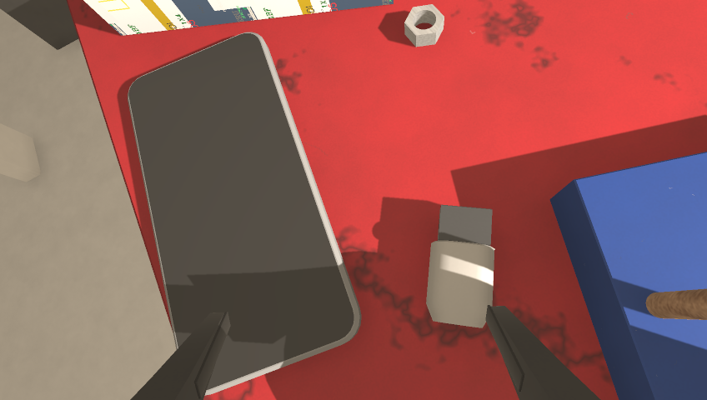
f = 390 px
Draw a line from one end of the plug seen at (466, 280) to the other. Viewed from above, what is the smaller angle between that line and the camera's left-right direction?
82°
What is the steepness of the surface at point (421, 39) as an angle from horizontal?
90°
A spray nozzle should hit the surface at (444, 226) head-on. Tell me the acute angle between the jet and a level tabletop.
90°
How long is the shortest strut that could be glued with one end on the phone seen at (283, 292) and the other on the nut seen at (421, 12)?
0.065 meters
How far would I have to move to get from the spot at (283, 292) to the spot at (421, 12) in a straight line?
0.142 meters
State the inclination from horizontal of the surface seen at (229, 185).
0°
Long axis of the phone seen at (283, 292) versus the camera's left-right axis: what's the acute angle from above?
70°
